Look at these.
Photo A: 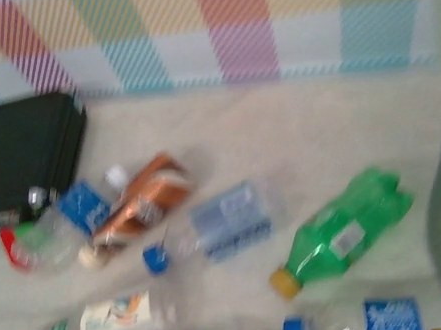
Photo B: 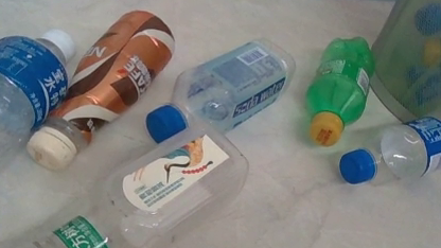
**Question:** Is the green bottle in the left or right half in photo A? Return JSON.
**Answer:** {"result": "right"}

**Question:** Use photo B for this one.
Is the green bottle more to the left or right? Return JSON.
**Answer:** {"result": "right"}

